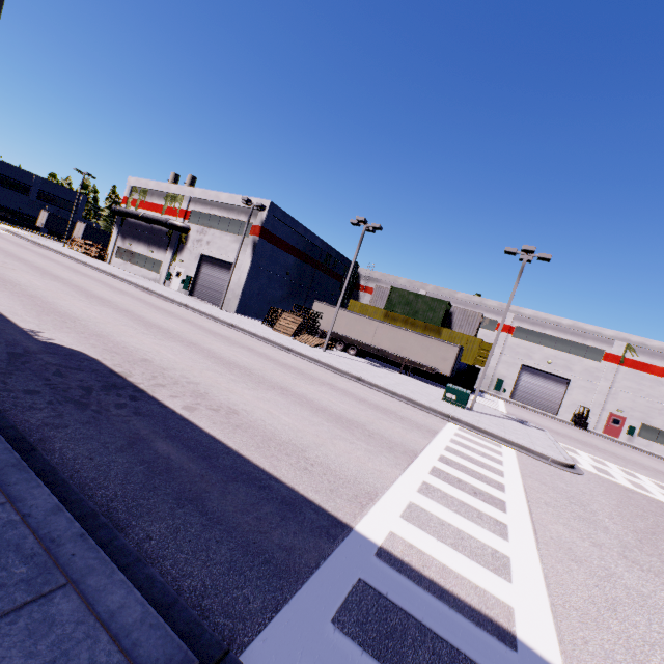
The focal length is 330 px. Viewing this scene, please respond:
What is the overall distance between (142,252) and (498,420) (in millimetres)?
39765

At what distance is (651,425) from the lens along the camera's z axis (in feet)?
112

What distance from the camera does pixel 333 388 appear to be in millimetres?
14648

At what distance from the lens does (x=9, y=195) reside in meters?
55.0

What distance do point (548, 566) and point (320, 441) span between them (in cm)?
499

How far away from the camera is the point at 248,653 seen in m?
2.94

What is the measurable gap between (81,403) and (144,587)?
440 centimetres

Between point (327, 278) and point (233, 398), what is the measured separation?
1412 inches

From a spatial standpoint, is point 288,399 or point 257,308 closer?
point 288,399

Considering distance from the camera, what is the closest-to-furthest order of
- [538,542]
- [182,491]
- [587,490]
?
[182,491] → [538,542] → [587,490]

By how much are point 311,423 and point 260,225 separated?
2557 cm

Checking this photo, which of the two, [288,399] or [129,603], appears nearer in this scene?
[129,603]

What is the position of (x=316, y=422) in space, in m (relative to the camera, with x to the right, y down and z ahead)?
(-0.43, 2.60, 9.50)

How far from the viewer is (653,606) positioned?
586 centimetres

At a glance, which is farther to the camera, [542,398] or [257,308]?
[542,398]

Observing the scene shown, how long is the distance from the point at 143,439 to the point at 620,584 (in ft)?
30.0

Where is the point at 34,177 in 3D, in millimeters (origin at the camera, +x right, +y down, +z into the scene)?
(-56209, -29134, 62781)

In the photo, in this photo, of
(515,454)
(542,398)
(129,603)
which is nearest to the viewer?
(129,603)

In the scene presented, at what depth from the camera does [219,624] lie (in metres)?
3.10

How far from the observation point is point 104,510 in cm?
394

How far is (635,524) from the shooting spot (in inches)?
393

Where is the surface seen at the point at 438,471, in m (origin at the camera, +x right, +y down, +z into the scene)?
(2.85, 3.73, 8.88)

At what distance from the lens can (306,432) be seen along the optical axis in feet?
28.0
